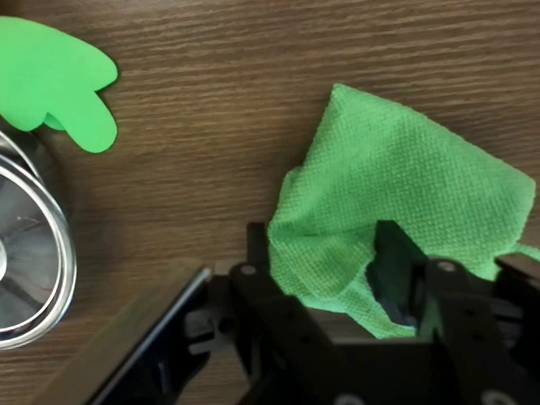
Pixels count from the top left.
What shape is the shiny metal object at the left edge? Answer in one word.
Round
The green towel @ [426, 180] — depth, in cm?
18.2cm
Work out how far the shiny lid @ [4, 224] is from the camera's viewpoint. [cm]
18.5cm
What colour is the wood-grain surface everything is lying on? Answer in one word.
Brown
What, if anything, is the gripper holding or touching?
A green cloth
